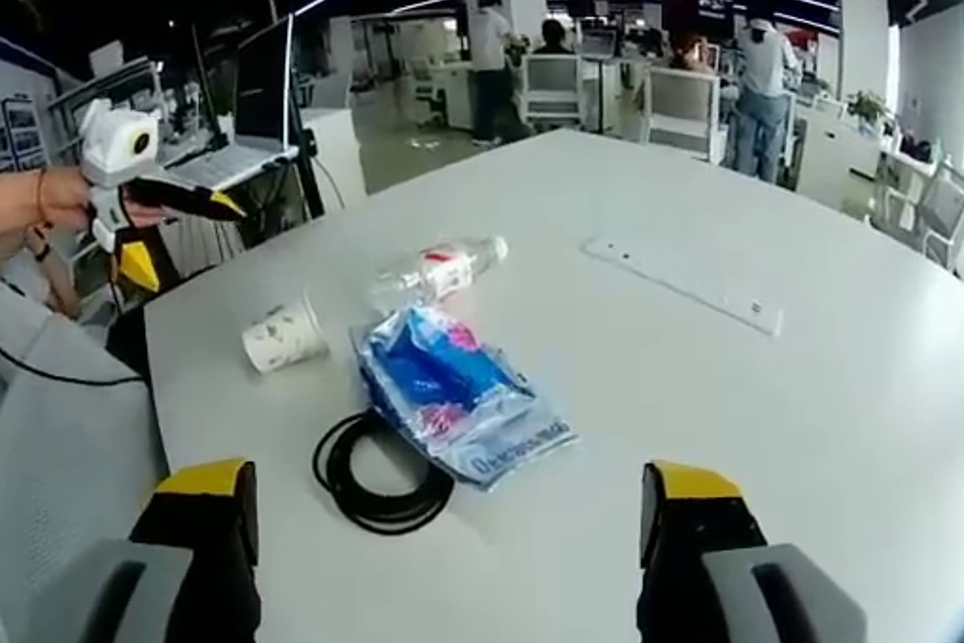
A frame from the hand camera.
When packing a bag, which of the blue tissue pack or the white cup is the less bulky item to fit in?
the white cup
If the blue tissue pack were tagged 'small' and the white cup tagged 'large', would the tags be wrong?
yes
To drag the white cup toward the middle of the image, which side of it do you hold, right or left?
right
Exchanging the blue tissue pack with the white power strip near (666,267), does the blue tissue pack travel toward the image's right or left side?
right
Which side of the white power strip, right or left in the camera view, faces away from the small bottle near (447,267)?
right
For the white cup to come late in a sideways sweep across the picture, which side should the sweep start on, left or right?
right
